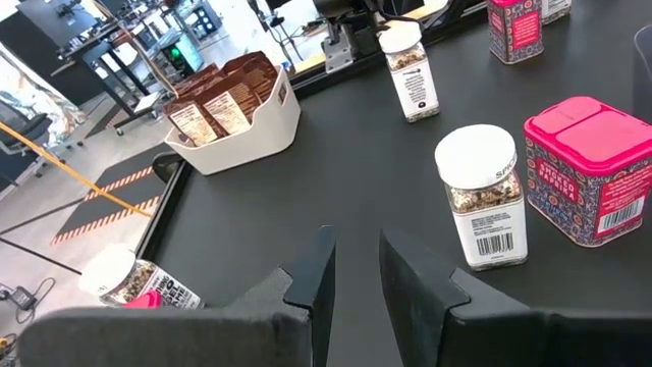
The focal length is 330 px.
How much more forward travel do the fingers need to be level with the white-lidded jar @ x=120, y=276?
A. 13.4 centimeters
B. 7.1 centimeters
A. 13.4 centimeters

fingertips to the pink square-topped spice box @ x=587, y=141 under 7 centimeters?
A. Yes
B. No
B. No

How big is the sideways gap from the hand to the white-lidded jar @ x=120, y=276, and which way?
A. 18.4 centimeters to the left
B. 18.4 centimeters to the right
A. 18.4 centimeters to the left

